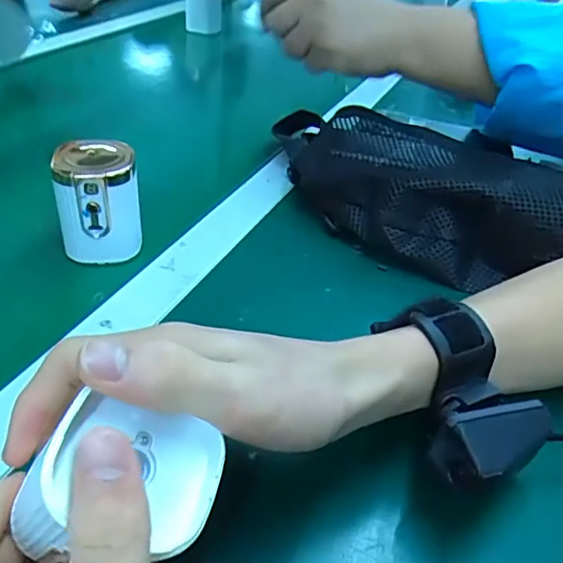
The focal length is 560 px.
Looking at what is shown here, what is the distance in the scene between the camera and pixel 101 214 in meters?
0.38

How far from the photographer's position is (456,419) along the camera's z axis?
0.805ft

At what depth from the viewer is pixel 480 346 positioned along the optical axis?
0.865ft

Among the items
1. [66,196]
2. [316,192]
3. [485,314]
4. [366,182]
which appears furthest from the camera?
[316,192]

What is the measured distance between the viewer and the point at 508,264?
0.40m

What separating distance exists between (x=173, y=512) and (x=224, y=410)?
0.116 feet

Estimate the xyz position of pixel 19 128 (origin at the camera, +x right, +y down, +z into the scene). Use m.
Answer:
(-0.371, -0.217, 0.790)

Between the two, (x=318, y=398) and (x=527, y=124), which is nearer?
(x=318, y=398)

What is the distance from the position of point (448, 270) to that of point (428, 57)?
17.1 centimetres

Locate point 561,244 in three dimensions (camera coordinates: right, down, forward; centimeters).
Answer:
(19.5, -2.5, 38.7)

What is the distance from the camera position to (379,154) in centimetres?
45.4

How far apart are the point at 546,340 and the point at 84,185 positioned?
0.29 meters

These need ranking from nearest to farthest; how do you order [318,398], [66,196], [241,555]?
[318,398]
[241,555]
[66,196]

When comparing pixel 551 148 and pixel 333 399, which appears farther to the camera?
pixel 551 148

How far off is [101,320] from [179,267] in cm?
7.3

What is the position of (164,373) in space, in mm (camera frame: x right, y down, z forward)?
(-38, 30, 181)

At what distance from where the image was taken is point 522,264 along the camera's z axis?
40.1cm

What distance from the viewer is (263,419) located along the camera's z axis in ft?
0.65

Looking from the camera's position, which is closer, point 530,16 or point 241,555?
point 241,555

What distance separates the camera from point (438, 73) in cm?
45.0

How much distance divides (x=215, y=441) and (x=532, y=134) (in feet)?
1.21

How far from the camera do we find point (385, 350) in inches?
9.72

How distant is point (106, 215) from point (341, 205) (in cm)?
18.0
